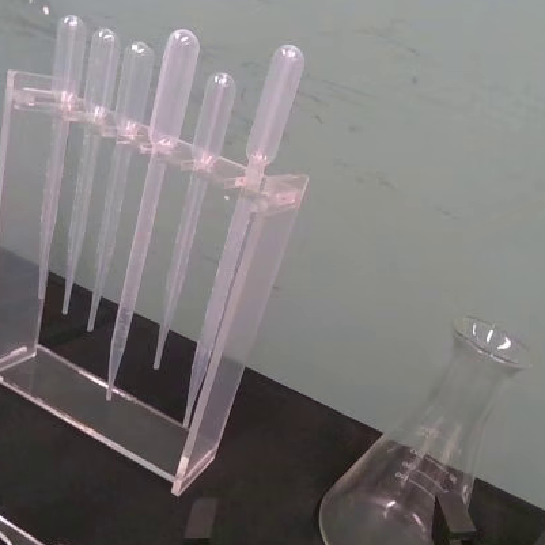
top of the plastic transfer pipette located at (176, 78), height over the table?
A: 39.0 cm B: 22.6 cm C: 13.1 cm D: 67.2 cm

B

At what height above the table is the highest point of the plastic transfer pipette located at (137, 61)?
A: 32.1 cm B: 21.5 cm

B

